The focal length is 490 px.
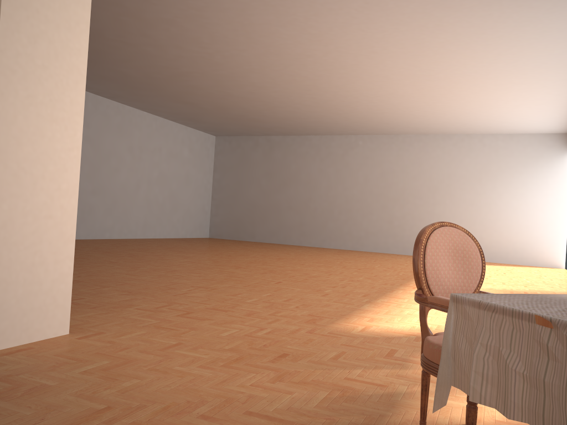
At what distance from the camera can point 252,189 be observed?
18.6 metres

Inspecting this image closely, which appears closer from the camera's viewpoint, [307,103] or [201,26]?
[201,26]

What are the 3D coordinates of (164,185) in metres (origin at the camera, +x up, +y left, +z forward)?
(1.13, 4.01, 16.56)

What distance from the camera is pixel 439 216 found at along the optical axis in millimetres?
15856

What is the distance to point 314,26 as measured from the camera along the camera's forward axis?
784 cm

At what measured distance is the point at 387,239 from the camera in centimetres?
1651

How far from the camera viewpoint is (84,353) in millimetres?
2972

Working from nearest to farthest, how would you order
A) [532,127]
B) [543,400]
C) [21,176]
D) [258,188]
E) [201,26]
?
[543,400]
[21,176]
[201,26]
[532,127]
[258,188]

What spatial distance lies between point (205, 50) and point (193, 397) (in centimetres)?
808

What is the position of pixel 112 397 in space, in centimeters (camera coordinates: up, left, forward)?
(-84, 80, 231)

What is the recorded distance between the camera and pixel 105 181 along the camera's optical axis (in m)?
14.1

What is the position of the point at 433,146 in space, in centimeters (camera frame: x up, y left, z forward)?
(233, -490, 1600)

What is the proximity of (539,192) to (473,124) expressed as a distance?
9.71ft

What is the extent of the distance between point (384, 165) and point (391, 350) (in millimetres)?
13608

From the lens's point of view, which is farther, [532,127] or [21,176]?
[532,127]

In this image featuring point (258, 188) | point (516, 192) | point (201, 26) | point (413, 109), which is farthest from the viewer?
point (258, 188)

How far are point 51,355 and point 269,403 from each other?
1.41 metres

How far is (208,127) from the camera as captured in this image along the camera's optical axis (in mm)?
17472

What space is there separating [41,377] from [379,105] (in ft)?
37.6

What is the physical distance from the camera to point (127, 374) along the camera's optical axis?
264 cm

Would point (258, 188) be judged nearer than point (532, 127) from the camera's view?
No

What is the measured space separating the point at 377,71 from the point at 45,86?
25.7 feet

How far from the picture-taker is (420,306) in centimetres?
221
